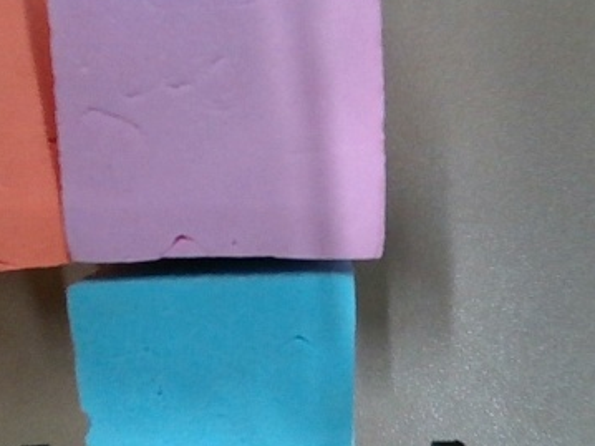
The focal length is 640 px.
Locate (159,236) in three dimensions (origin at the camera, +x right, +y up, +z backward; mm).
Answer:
(-27, -3, -125)

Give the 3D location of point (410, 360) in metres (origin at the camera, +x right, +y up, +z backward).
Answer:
(0.033, -0.040, -0.190)

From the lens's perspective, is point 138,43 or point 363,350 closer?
point 138,43

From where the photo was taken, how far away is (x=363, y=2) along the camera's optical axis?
118mm

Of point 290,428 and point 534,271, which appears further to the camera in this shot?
point 534,271

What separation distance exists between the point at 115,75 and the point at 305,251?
0.163ft

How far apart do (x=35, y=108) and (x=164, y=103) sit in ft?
0.085

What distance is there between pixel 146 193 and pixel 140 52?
27 mm

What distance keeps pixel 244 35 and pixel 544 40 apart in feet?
0.319

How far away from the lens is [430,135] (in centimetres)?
18.1

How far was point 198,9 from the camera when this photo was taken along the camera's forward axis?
0.393 ft

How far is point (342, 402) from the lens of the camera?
13.0 centimetres

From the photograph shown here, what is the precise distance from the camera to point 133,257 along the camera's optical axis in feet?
0.412

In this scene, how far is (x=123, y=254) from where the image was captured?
126 millimetres

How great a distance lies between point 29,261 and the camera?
128 mm

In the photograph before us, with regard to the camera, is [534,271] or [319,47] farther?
[534,271]

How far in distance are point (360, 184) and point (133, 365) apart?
5.9 cm

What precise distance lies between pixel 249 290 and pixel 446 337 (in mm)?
83

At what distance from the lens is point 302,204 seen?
0.123m

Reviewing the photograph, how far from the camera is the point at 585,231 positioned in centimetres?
18.3

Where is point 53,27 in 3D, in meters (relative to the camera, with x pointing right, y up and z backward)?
(-0.047, 0.037, -0.121)
